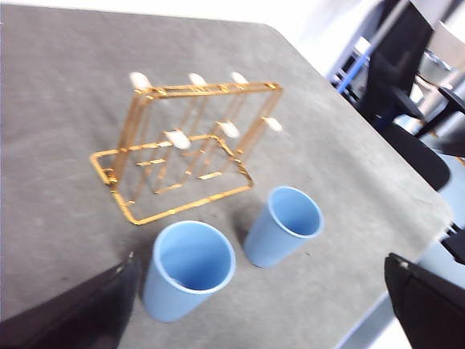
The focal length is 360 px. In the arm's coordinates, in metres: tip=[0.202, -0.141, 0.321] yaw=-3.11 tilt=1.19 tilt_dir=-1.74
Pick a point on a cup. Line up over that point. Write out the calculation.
Cup: pixel (193, 259)
Spot straight below the gripper: below the image
Offset right in the image ≈ 0.030 m
Offset up in the image ≈ 0.173 m
Image right, in the arm's axes = (cos(yaw), sin(yaw)) = (cos(-3.11), sin(-3.11)) = (-1.000, -0.032)
Image up, in the arm's axes = (-sin(yaw), cos(yaw)) = (0.032, -1.000)
Move = offset right × image right + offset up × image up = 0.030 × (-1.000, -0.032) + 0.173 × (0.032, -1.000) = (-0.024, -0.174) m
Target = tip + move = (0.202, -0.141) + (-0.024, -0.174) = (0.178, -0.315) m
Length of the move = √((-0.024)² + (-0.174)²) = 0.176 m
Lined up before moving (within 0.02 m)? 0.176 ≥ 0.02, so no
